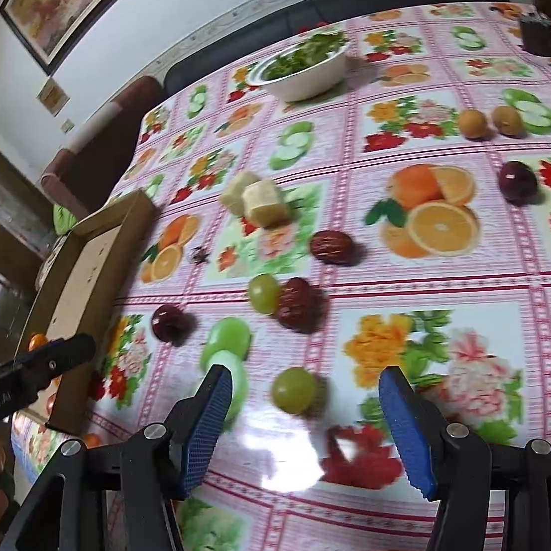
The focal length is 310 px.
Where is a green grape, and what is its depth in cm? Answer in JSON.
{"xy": [263, 289], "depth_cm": 18.2}
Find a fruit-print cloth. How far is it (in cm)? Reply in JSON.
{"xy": [487, 298], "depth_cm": 13.9}
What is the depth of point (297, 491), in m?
0.126
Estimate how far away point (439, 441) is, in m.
0.070
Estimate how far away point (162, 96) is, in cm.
146.8
